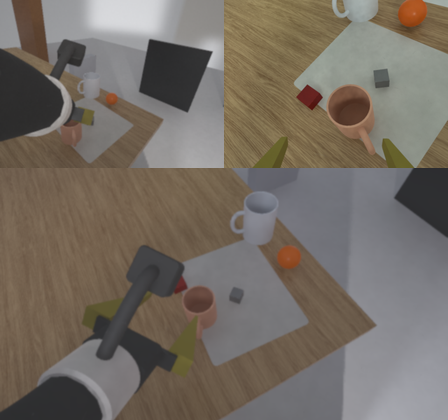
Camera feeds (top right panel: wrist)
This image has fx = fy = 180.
How far across, left or right, is the mug located at x=352, y=112 from the jaws?
right by 3.0 centimeters
How far ahead, along the approach direction, is the cube located at x=381, y=78 from the gripper fingers?
18.7 centimeters
How far left/right must the TCP travel to sit in line with the block located at x=309, y=97?
left by 5.1 centimeters
What's the left-right and up-down distance between where the gripper is pointing and the ball located at x=412, y=13?
right by 15.0 centimeters, then up by 10.3 centimeters
Lateral offset, tool tip to the cube located at x=381, y=78?
right by 8.3 centimeters
What's the remaining forward stroke to the block located at x=309, y=97?
19.3 centimeters
